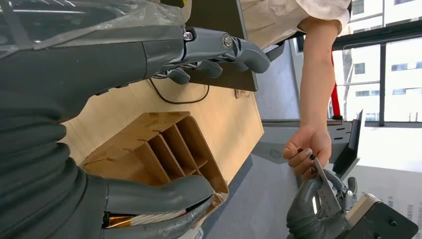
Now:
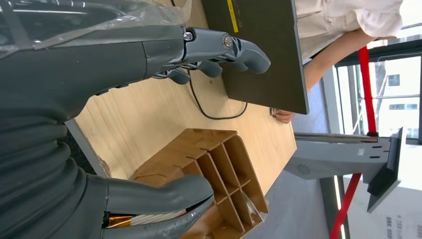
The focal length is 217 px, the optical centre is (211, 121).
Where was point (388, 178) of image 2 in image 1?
[349, 156]
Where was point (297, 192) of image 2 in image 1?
[273, 177]
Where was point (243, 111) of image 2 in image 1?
[205, 95]
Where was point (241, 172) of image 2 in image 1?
[197, 153]
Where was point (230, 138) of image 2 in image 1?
[182, 119]
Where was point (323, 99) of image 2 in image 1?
[295, 87]
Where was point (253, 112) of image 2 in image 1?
[216, 96]
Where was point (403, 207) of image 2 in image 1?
[367, 184]
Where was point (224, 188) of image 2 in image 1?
[180, 170]
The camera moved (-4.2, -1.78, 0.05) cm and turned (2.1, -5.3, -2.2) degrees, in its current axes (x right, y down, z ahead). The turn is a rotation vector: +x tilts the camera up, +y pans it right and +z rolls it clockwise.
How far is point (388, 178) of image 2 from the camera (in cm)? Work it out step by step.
Same point in image 1: (349, 156)
Lens distortion: small
Without the rotation = (349, 156) rotated by (-2.1, 5.3, 2.2) degrees = (378, 173)
Shift in x = 378 − 388 = -10 px
Pixels from centre = 378 − 211 = 167 px
Depth = (focal length × move right − pixels from centre × move ahead) ÷ shift = (217 × (-4.2) − 167 × 0.05) ÷ (-10) = (-911.4 − 8.35) ÷ (-10) = -919.75 ÷ (-10) = 92.0 cm
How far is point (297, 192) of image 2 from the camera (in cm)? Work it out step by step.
Same point in image 1: (273, 177)
Lens distortion: small
Without the rotation = (273, 177) rotated by (-2.1, 5.3, 2.2) degrees = (294, 190)
Shift in x = 294 − 297 = -3 px, too small to triangulate
Estimated depth ≈ 198.0 cm
